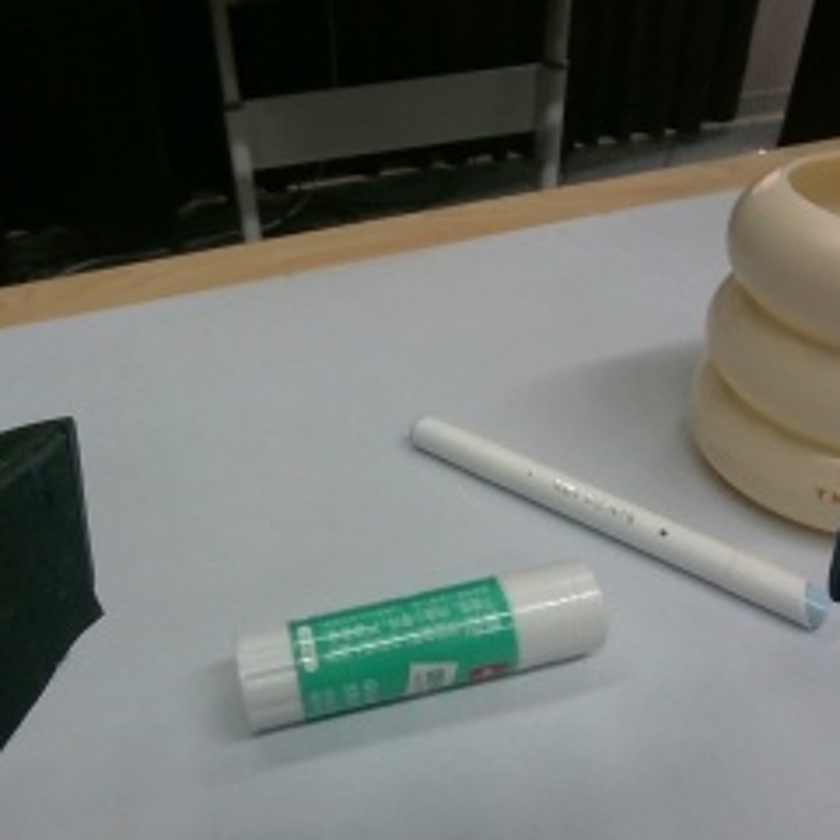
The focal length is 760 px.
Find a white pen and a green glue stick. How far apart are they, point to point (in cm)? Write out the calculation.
White pen: at (771, 586), depth ~ 21.8 cm
Green glue stick: at (358, 656), depth ~ 19.0 cm
Difference in the image plane ~ 11.8 cm
Depth difference = 21.8 - 19.0 = 2.8 cm
Straight-line distance = sqrt(difference in the image plane**2 + depth difference**2) = sqrt(11.8**2 + 2.8**2) = 12.1 cm
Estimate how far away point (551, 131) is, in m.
1.839
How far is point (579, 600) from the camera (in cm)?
20.1
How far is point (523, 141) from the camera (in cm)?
229.3
